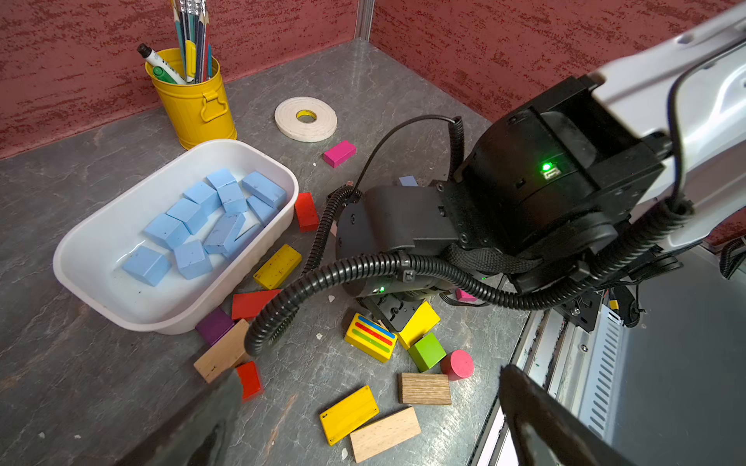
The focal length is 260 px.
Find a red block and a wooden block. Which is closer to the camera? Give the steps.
Red block: pixel (250, 303), depth ≈ 32.2 cm
Wooden block: pixel (397, 428), depth ≈ 28.2 cm
Compare the depths: 28.2 < 32.2
Closer: wooden block
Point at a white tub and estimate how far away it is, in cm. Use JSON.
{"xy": [167, 308], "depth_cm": 31.3}
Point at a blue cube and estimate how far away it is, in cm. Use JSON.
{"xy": [149, 266], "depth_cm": 30.5}
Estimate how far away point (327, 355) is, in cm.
31.9
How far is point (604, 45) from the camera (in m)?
0.51
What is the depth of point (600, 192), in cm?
12.4
